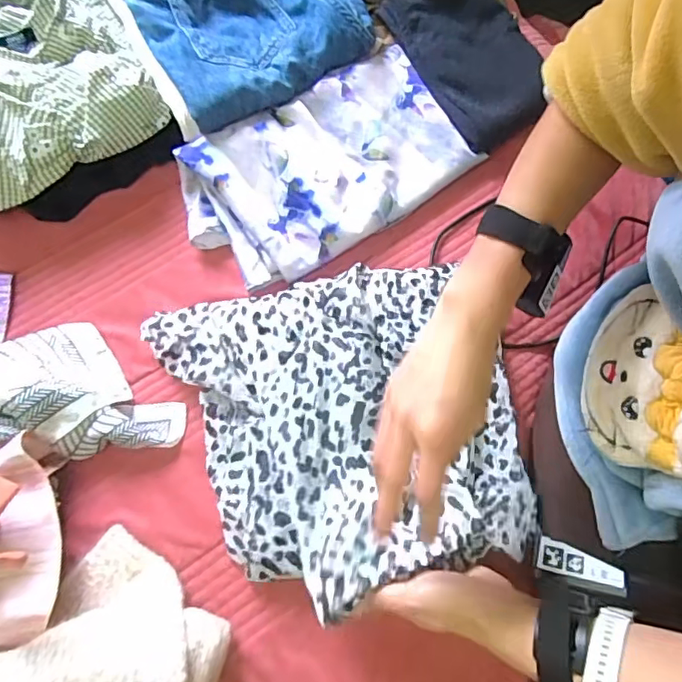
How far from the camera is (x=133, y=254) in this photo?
0.656 metres

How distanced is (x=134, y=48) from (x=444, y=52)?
37.8 centimetres

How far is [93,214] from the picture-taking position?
67.0cm

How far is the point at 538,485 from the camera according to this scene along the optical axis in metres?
0.524

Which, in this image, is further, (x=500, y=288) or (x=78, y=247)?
(x=78, y=247)

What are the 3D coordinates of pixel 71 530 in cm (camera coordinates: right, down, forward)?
(-24.1, 16.4, 58.9)

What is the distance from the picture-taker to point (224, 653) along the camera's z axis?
52.8 cm

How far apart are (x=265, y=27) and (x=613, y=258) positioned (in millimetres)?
516

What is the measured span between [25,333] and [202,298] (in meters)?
0.188

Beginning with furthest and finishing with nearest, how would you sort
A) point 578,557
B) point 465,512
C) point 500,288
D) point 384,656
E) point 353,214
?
point 353,214 → point 384,656 → point 465,512 → point 578,557 → point 500,288

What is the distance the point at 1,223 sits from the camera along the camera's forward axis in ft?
2.233

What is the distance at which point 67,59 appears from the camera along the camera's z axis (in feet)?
2.042

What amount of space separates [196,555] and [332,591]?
0.537ft

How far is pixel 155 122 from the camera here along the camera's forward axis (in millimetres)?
630

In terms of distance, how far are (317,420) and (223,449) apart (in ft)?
0.320

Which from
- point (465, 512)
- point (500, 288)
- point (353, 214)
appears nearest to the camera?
point (500, 288)

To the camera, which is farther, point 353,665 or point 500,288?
point 353,665

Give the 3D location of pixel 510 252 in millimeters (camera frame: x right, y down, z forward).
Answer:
(122, -64, 365)

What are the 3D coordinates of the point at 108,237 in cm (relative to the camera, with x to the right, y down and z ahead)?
(-26.3, -12.9, 66.5)

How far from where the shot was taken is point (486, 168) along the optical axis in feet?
2.019

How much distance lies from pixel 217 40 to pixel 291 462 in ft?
1.607

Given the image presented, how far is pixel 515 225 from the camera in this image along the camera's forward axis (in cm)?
36.2

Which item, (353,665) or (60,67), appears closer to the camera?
(353,665)
